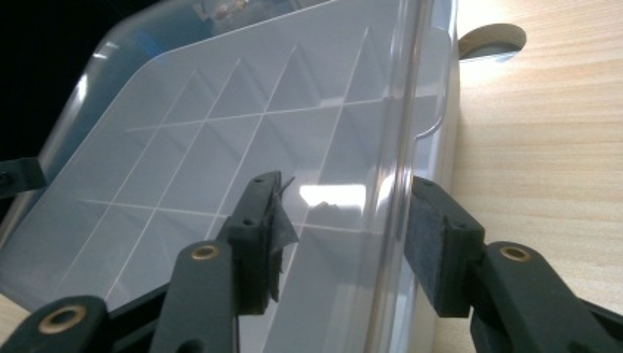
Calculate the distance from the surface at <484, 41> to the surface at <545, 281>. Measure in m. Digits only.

0.284

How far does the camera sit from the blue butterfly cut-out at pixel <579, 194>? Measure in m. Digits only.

not visible

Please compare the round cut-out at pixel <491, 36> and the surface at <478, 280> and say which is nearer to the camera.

surface at <478, 280>

